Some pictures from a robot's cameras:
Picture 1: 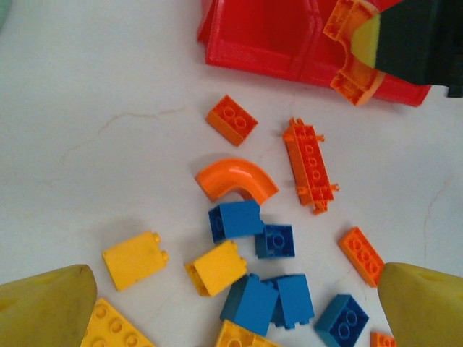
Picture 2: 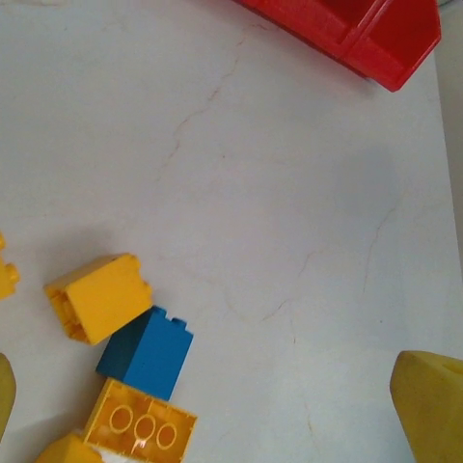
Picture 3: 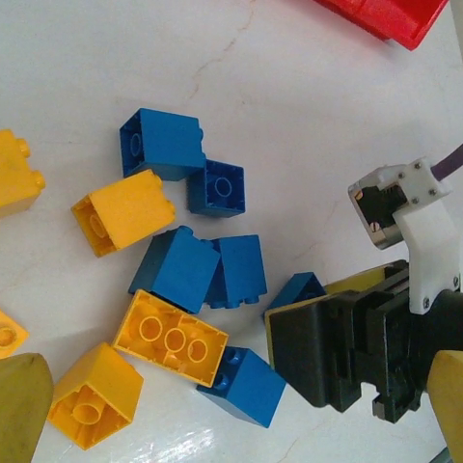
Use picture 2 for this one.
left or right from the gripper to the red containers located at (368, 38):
Right
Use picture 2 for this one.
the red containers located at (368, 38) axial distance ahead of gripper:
34.6 cm
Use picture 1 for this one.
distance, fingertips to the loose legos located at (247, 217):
16.8 cm
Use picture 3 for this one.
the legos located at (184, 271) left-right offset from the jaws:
2.9 cm left
